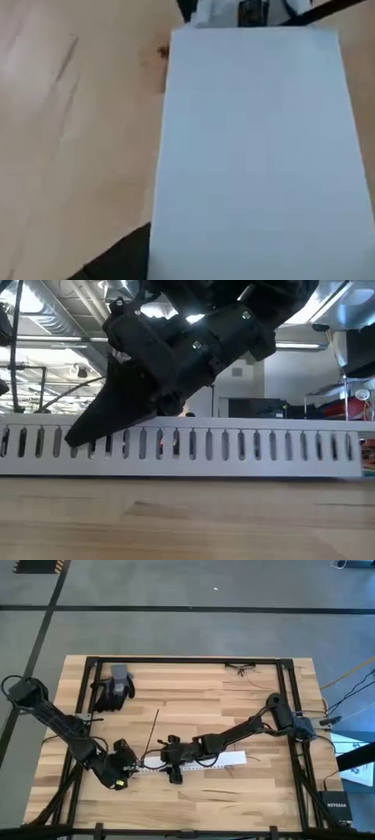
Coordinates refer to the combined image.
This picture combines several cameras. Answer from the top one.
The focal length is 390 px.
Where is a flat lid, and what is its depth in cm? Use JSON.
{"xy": [261, 164], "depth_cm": 8.7}
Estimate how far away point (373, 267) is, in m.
0.077
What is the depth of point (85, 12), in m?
0.204
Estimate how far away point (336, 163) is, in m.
0.087
